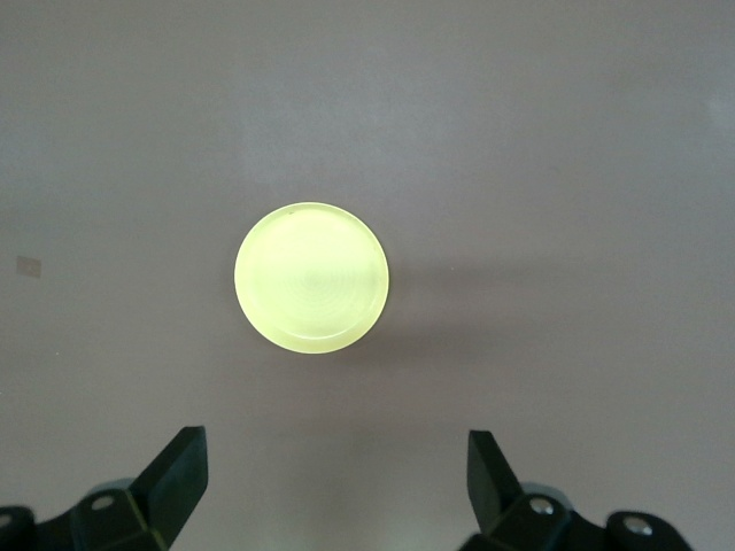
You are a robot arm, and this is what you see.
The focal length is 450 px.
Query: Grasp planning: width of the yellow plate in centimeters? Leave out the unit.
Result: 18.9
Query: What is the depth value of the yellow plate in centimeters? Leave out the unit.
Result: 54.8
